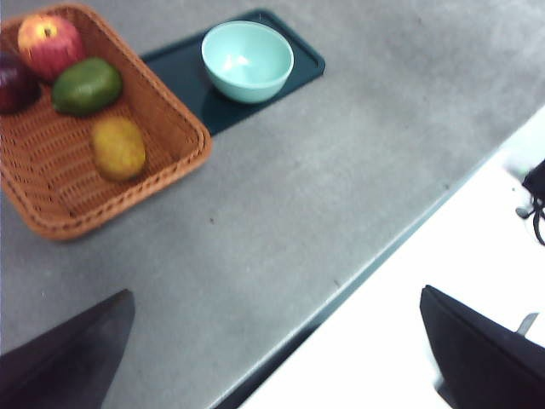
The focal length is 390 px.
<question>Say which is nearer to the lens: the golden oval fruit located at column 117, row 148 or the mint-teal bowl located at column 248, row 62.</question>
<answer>the golden oval fruit</answer>
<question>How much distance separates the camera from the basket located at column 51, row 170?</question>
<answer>43.3cm</answer>
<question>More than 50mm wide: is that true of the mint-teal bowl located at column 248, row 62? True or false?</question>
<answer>true</answer>
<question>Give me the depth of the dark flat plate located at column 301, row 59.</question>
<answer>60.4cm</answer>
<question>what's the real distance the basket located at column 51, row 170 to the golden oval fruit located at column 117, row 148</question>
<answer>9.0cm</answer>
